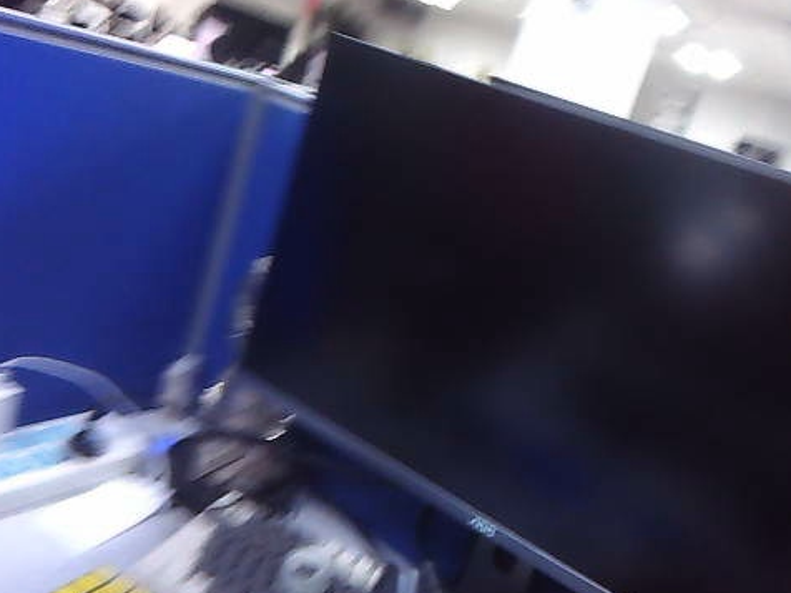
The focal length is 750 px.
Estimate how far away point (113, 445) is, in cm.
85.9
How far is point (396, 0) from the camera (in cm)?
573.6
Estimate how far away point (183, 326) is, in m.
0.996
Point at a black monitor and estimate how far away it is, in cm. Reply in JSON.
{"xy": [652, 387], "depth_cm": 58.1}
